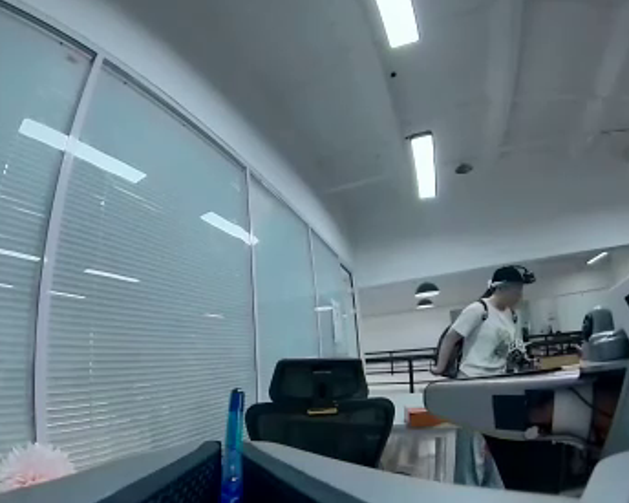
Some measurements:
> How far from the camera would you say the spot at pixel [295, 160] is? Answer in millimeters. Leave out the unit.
2998
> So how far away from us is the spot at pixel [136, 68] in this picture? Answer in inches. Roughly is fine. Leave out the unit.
42
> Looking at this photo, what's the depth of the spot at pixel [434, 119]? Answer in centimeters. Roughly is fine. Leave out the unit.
343
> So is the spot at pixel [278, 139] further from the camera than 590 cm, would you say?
No.
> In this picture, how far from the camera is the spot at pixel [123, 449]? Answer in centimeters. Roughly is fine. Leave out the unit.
57
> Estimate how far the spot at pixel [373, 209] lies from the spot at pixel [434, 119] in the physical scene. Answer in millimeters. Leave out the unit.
1707
